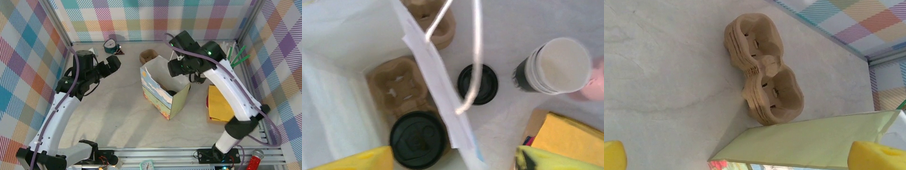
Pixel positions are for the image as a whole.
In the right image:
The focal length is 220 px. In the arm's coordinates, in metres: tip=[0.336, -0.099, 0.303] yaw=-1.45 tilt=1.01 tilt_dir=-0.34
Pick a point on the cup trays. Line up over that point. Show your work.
Cup trays: pixel (764, 69)
Spot straight below the gripper: (618, 161)
Offset right in the picture ~ 0.202 m
Offset up in the picture ~ 0.156 m
Picture right, in the arm's axes = (cos(yaw), sin(yaw)) = (cos(-1.45), sin(-1.45)) = (0.121, -0.993)
Picture up, in the arm's axes = (-sin(yaw), cos(yaw)) = (0.993, 0.121)
Move = offset right * picture right + offset up * picture up = 0.202 * (0.121, -0.993) + 0.156 * (0.993, 0.121) = (0.179, -0.182) m
Target = tip + move = (0.336, -0.099) + (0.179, -0.182) = (0.515, -0.281) m
Length of the move = sqrt(0.179**2 + (-0.182)**2) = 0.255 m
Lined up before moving (within 0.02 m)? 0.255 >= 0.02, so no
